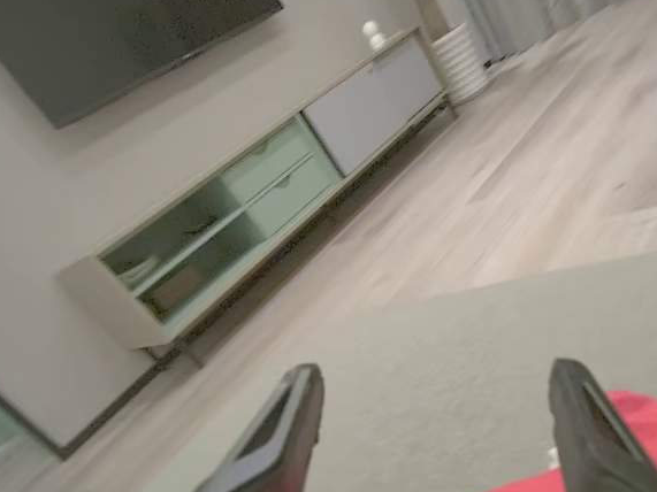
Tell me how far it is between the point at x=524, y=181 and the point at x=282, y=408. Answer in m. Tell me briefly. Best guess: 1.72 m.
Estimate the camera's range to the point at x=154, y=100. Answer in m. Tell me briefly. 2.46 m from the camera.
Work out how far the point at x=227, y=30 is from the camera's viewpoint. Answer in m. Tell me briefly. 2.62 m or so.
Looking at this photo, is the point at x=282, y=408 farther from the camera than the point at x=441, y=162? True or false? false
